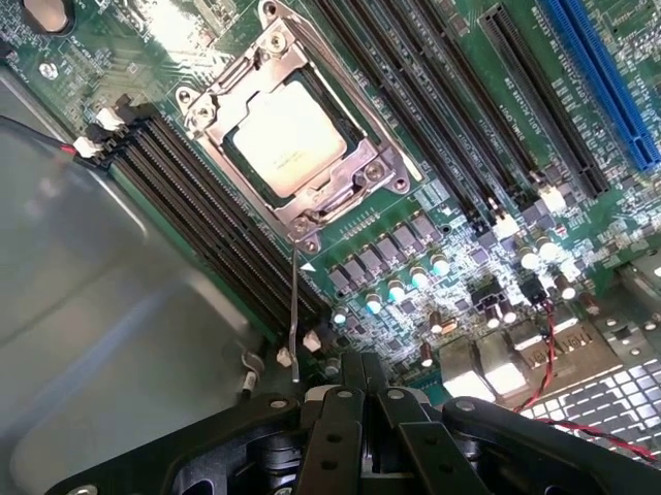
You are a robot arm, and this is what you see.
Operator: how about the chip at (x=287, y=139), is it farther than 40 centimeters from the camera
Robot: no
Operator: What distance separates pixel (x=494, y=447) from the camera?
Robot: 9.4 centimeters
Operator: How far does pixel (x=605, y=390) lie from the point of view of this shot?
Robot: 17.8 centimeters
